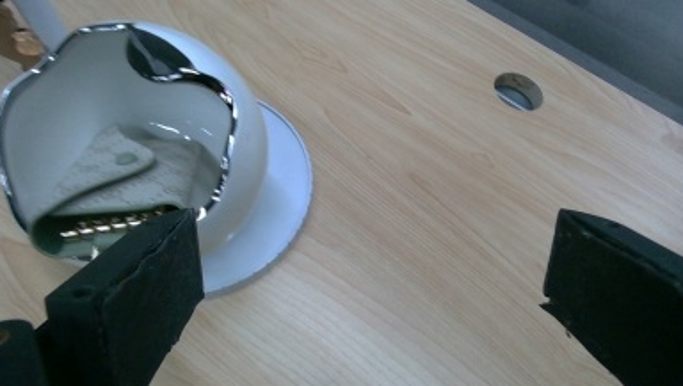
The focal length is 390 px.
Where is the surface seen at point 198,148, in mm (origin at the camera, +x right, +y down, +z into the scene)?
(-94, -29, 254)

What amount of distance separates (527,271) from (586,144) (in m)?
0.152

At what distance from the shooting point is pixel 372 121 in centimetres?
33.3

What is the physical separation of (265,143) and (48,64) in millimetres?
123

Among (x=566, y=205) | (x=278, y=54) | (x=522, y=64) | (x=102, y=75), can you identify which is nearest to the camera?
(x=102, y=75)

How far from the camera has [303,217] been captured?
26.5 cm

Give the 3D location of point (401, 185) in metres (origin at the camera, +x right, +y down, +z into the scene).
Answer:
(0.047, -0.006, 0.305)

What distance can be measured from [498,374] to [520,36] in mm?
347

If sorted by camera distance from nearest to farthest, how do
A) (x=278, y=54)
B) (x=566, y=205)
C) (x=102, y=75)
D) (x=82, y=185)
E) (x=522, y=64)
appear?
(x=82, y=185)
(x=102, y=75)
(x=566, y=205)
(x=278, y=54)
(x=522, y=64)

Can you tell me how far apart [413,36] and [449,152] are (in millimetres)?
143

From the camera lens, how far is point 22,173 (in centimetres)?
19.9

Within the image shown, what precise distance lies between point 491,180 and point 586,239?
9.98 inches

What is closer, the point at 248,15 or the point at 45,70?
the point at 45,70

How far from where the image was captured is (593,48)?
1375 mm

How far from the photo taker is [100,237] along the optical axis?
170mm

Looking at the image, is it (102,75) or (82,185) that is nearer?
(82,185)

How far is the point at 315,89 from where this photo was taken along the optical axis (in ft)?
1.121

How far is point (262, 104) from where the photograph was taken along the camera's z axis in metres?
0.320

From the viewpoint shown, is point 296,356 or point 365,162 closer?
point 296,356

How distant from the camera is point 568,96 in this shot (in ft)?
1.258

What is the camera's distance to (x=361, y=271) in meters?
0.267

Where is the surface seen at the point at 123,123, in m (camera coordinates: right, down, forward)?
(-0.143, -0.045, 0.252)

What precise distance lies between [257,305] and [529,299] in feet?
0.623
